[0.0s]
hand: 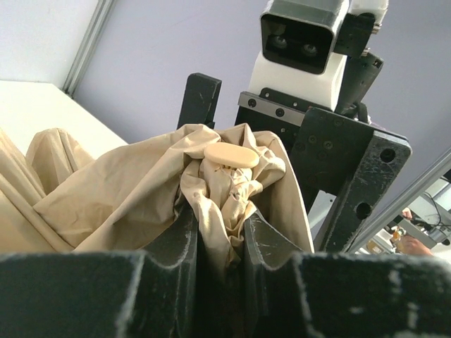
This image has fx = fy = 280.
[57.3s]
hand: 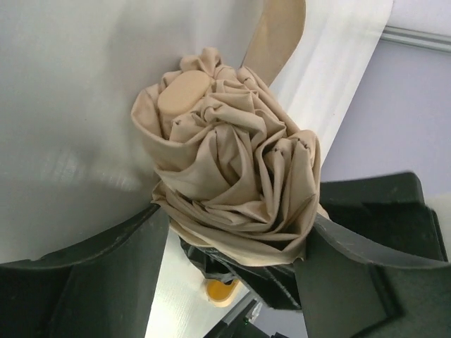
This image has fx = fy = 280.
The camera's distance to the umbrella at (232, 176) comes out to 10.9 cm.
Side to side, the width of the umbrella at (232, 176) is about 8.7 cm.
